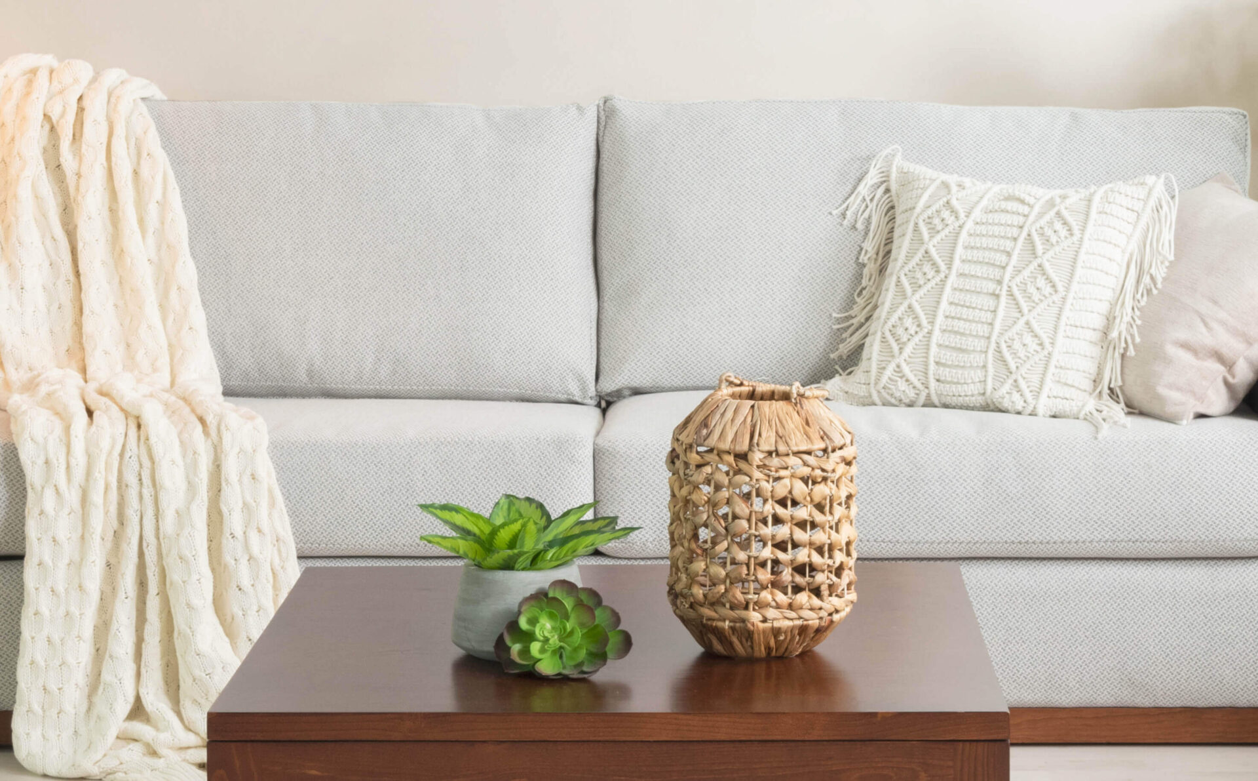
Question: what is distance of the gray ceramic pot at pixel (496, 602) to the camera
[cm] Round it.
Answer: ~168 cm

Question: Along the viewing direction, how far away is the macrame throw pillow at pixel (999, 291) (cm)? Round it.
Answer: ~260 cm

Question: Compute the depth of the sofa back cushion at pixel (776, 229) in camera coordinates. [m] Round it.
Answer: ~2.89 m

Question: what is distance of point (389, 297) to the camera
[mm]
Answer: ~2865 mm

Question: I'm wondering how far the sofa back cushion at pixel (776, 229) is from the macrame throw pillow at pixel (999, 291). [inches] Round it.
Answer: ~17 in

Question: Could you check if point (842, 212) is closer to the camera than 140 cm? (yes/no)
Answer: no

